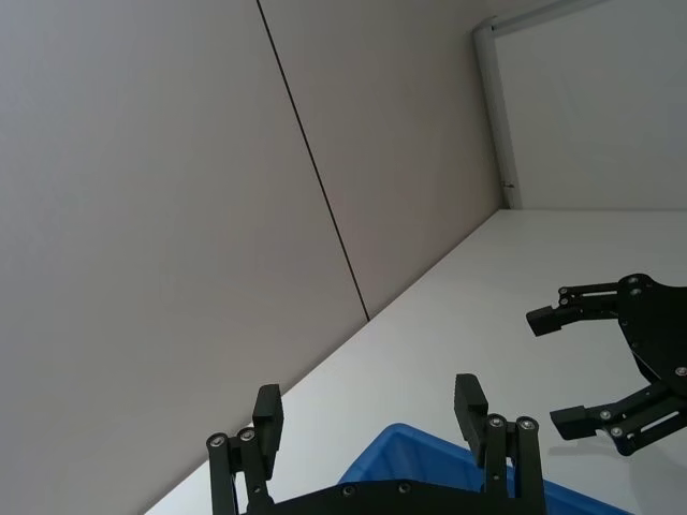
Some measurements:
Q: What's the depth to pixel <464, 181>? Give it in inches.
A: 31.2 inches
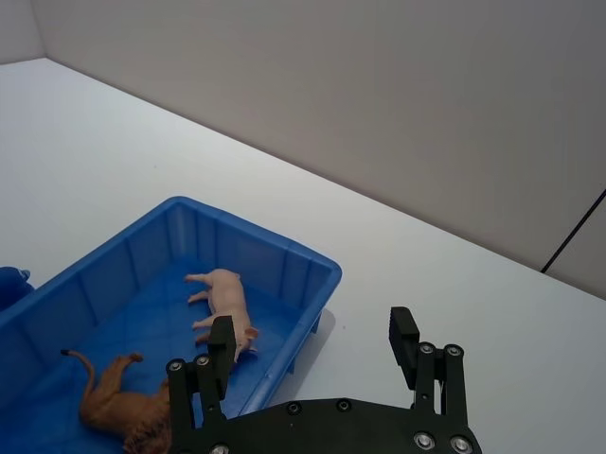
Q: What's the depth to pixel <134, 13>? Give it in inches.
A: 22.9 inches
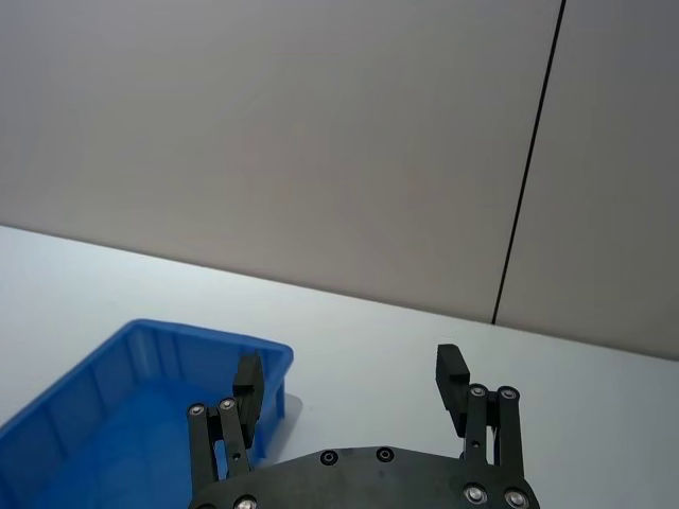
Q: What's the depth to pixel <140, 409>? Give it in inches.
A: 15.9 inches
